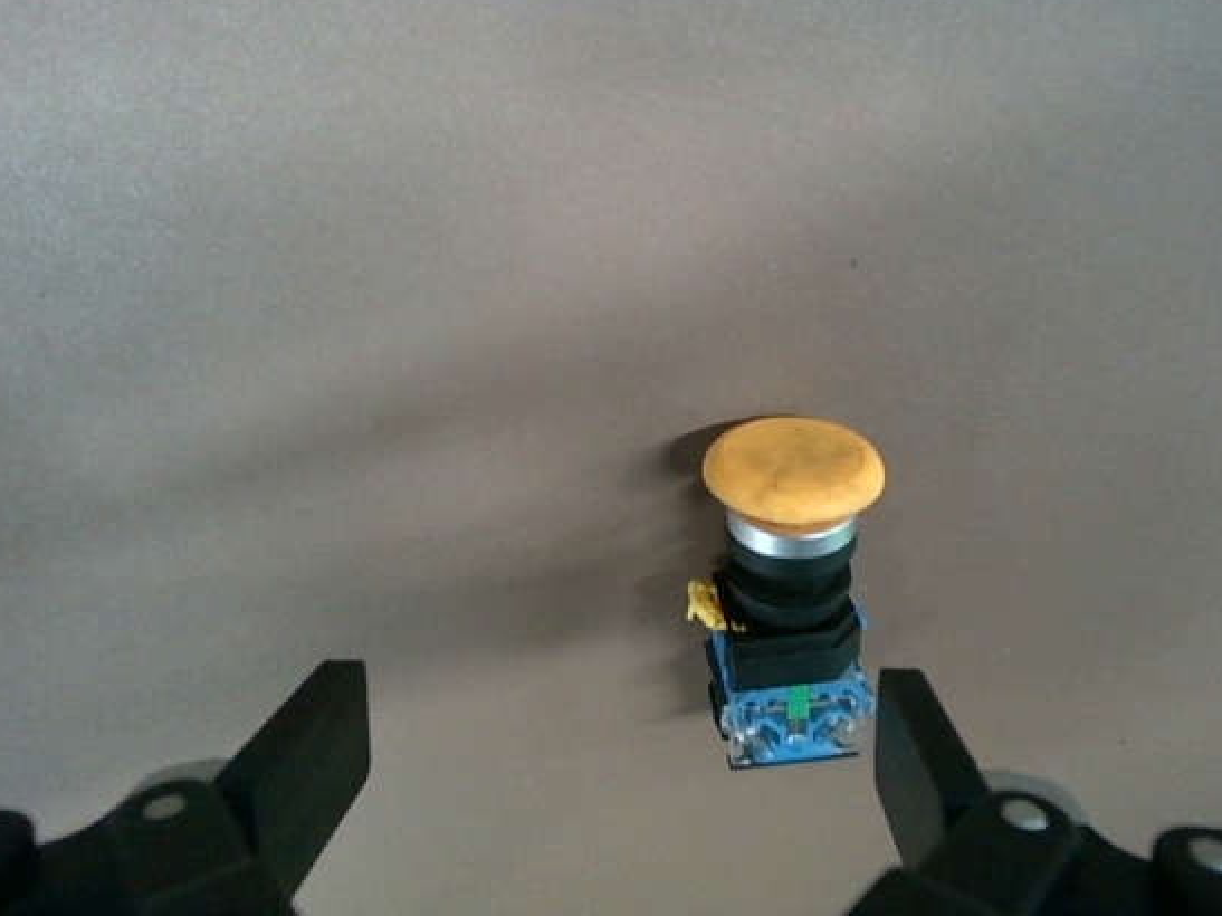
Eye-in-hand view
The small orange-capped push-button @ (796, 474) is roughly 1.5 inches across.
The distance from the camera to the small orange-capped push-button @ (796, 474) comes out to 7.1 inches.
